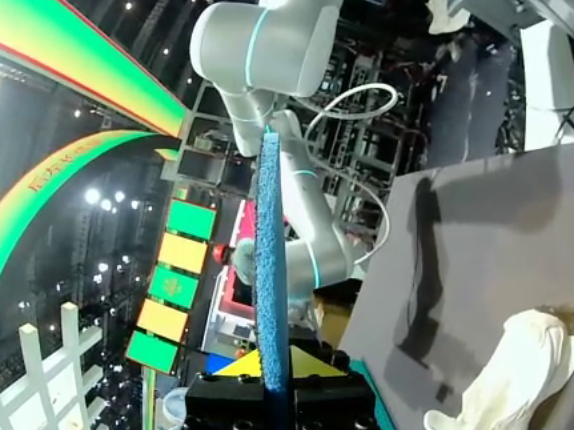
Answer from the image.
Q1. Which is nearer to us in this shot, pixel (x=485, y=406) or pixel (x=506, y=317)?
A1. Pixel (x=485, y=406).

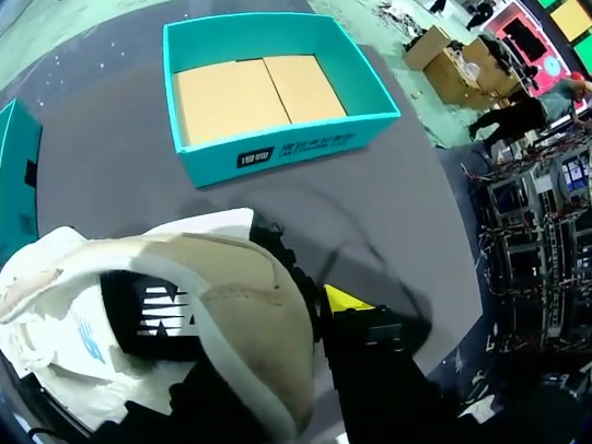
Q2. Which is nearer to us in this shot, pixel (x=317, y=116) or pixel (x=459, y=147)?
A2. Pixel (x=317, y=116).

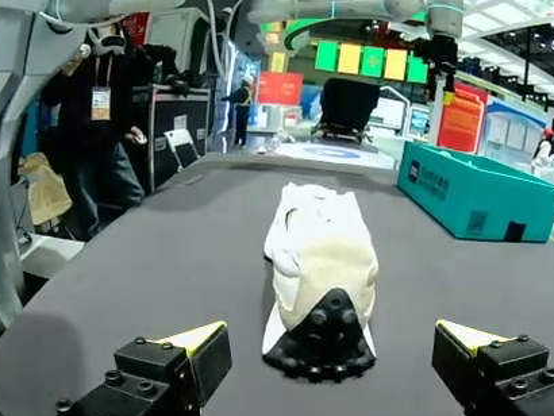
Q3. Which is nearer to us in this shot, pixel (x=357, y=106) or pixel (x=307, y=393)?
A3. Pixel (x=307, y=393).

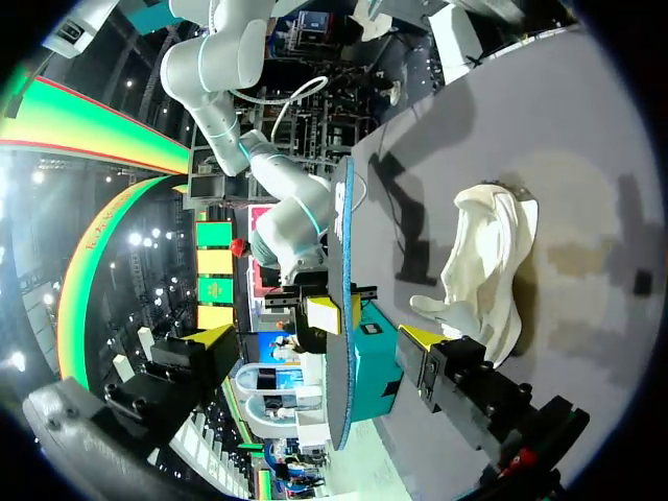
Q4. Which is nearer to us in this shot, pixel (x=209, y=196) or pixel (x=170, y=261)?
A4. Pixel (x=209, y=196).

